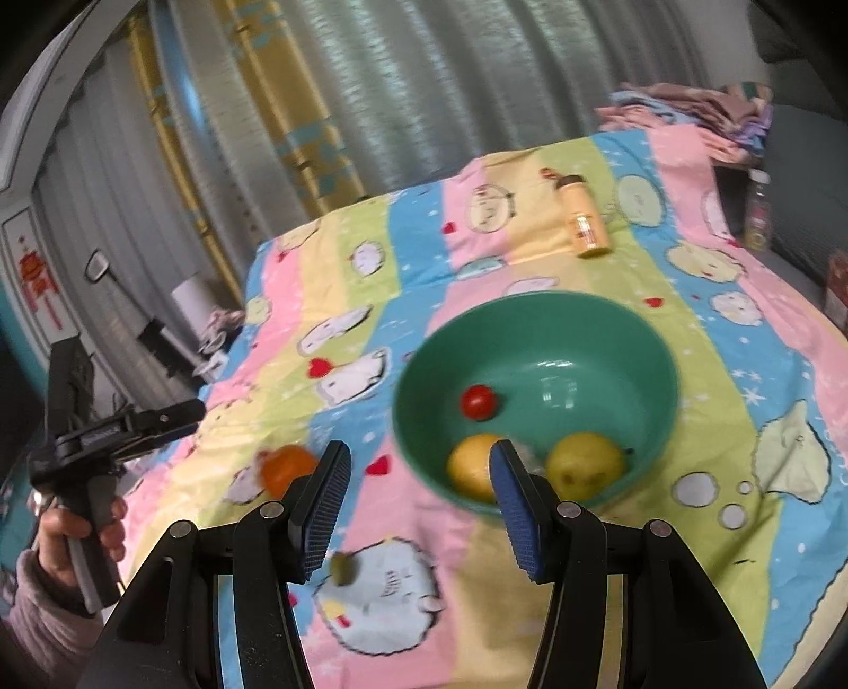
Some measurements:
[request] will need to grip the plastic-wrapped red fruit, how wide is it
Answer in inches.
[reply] 1.3 inches
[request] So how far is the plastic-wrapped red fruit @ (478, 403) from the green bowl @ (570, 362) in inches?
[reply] 3.9 inches
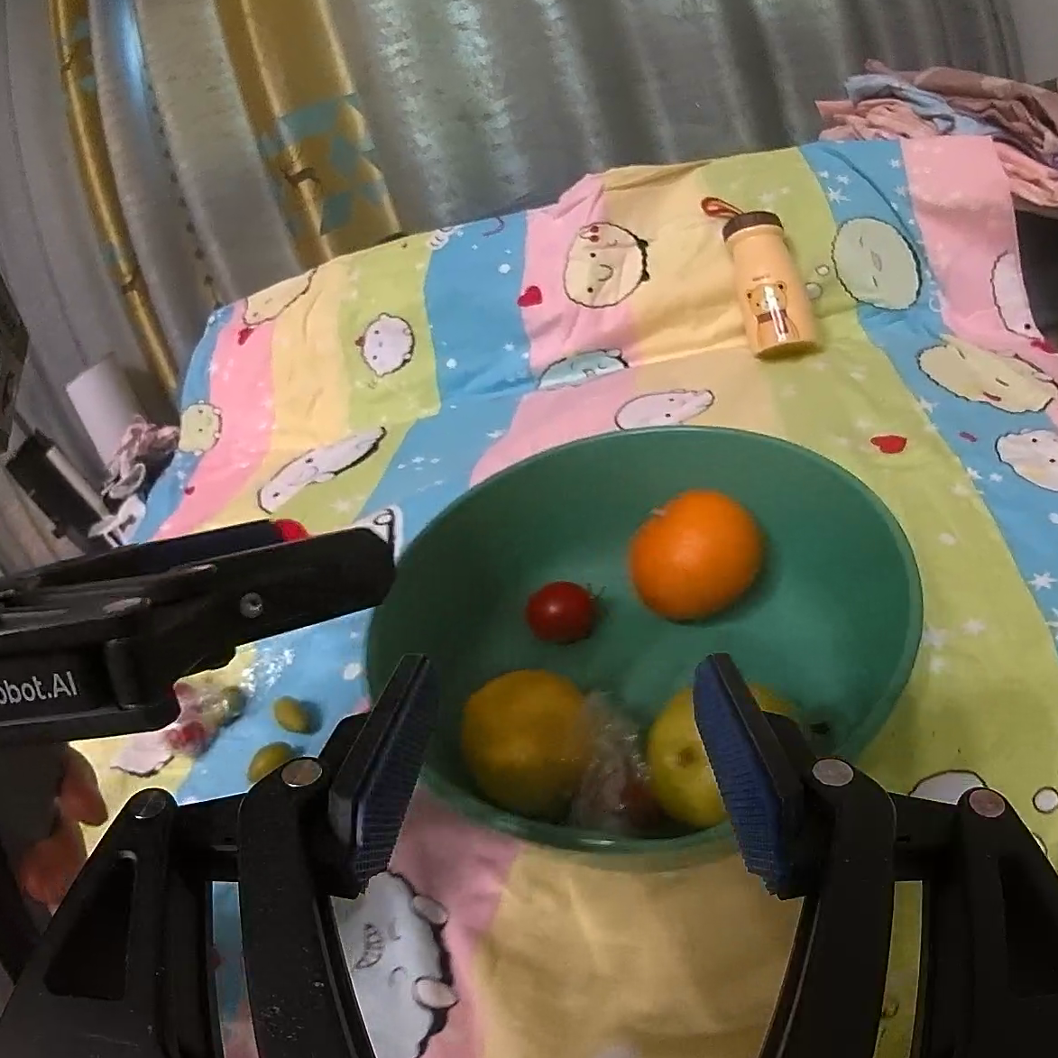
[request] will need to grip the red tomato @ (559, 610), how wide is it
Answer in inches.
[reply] 1.4 inches
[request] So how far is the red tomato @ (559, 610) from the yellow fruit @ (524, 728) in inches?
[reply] 3.3 inches
